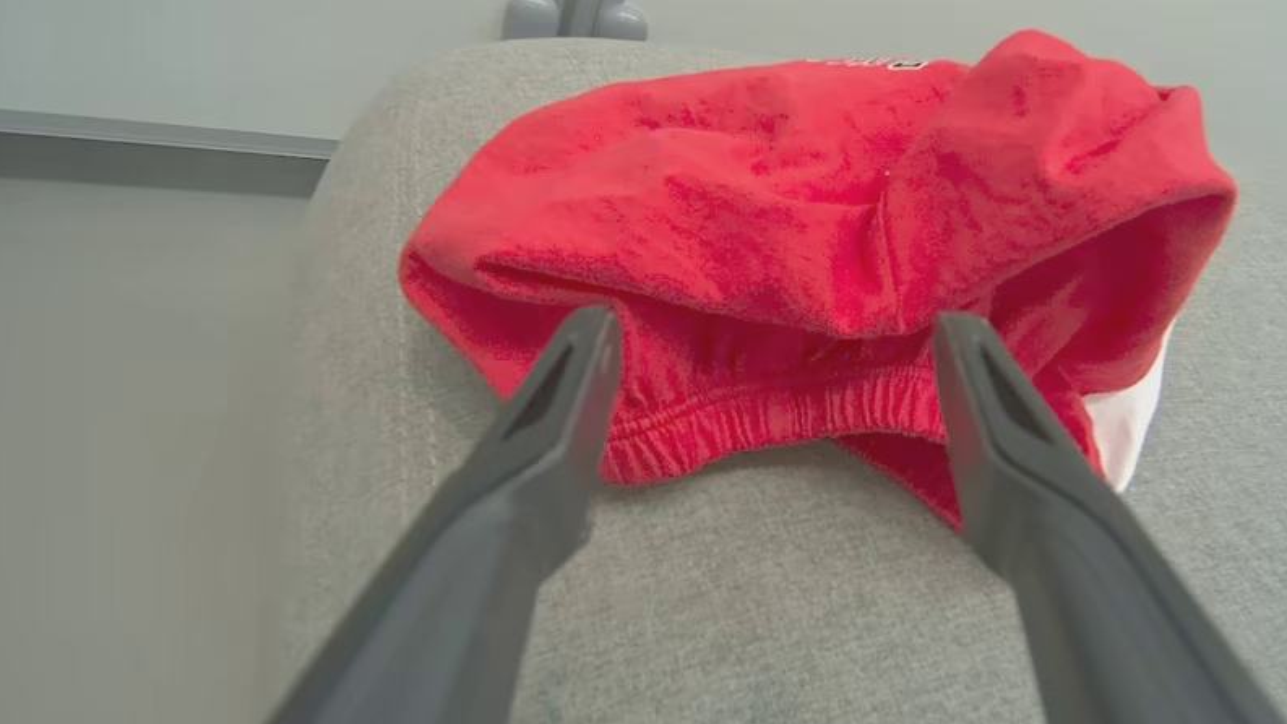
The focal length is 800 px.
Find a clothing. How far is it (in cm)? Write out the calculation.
Location: (786, 206)
Edges: (454, 344), (1211, 250)
Span in the image = sqrt((1211 - 454)^2 + (344 - 250)^2) = 763 px
True span: about 18.4 cm
Depth = focal length * true span / span in the image = 800 * 18.4 / 763 = 19.3 cm
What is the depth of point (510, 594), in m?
0.07
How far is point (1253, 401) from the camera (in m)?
0.30
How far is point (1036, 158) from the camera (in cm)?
16.8
